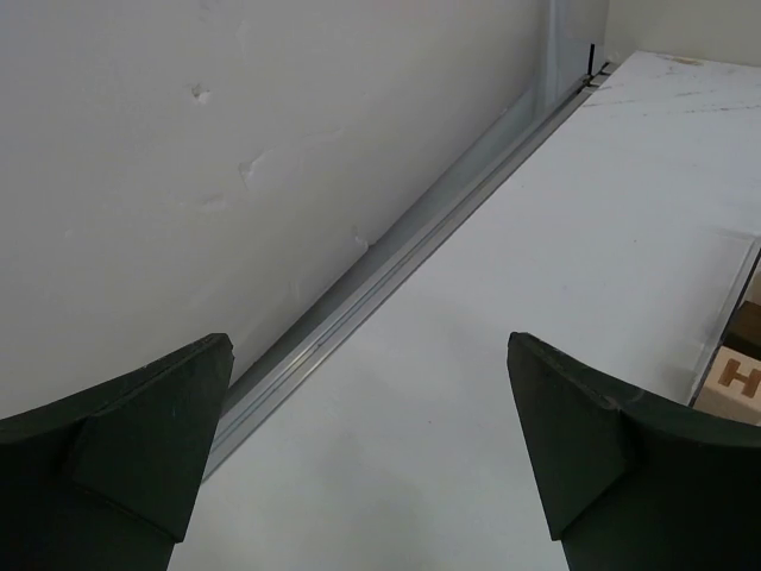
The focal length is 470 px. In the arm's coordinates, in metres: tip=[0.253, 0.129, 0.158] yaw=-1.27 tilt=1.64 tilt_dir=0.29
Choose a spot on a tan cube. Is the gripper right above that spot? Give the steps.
Tan cube: pixel (730, 393)
Where the gripper would land: (421, 503)
Offset right in the picture: about 0.162 m
Offset up in the picture: about 0.030 m
Picture right, in the arm's axes = (cos(yaw), sin(yaw)) = (cos(-1.27), sin(-1.27)) = (0.296, -0.955)
Picture up, in the arm's axes = (-sin(yaw), cos(yaw)) = (0.955, 0.296)
Move = offset right * picture right + offset up * picture up = 0.162 * (0.296, -0.955) + 0.030 * (0.955, 0.296) = (0.077, -0.146) m
Target = tip + move = (0.253, 0.129) + (0.077, -0.146) = (0.330, -0.017) m
Length of the move = sqrt(0.077^2 + (-0.146)^2) = 0.165 m
Lined up (within 0.02 m)? 0.165 >= 0.02, so no
